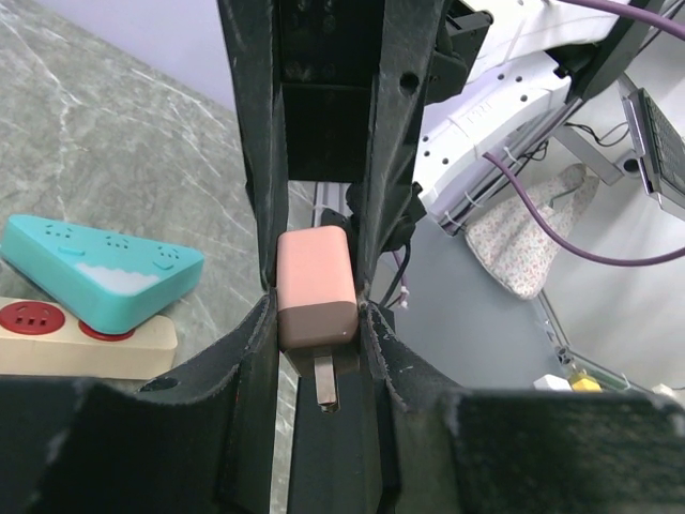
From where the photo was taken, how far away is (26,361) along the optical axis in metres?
0.262

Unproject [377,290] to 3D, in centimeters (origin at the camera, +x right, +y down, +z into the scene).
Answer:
(4.9, 4.1, 56.3)

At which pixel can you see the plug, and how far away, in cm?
(316, 289), 13.7 cm

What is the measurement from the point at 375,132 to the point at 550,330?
790mm

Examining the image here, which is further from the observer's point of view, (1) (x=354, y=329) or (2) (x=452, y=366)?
(2) (x=452, y=366)

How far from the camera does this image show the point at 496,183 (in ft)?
2.586

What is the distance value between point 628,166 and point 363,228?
0.779m

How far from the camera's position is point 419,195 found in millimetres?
448

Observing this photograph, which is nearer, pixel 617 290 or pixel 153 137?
pixel 153 137

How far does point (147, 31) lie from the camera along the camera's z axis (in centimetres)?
62.5

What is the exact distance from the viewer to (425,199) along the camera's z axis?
1.486ft

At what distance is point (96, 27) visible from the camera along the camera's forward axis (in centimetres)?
61.9

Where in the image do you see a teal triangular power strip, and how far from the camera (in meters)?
(102,268), 0.297 meters

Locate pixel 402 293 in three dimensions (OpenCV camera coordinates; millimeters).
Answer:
(86, 47, 581)

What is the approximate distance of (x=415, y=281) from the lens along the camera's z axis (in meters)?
0.651

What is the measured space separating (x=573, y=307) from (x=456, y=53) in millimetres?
810

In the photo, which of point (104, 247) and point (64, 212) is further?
point (64, 212)

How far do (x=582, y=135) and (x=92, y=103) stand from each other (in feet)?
2.572

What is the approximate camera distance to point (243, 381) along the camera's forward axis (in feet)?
0.264
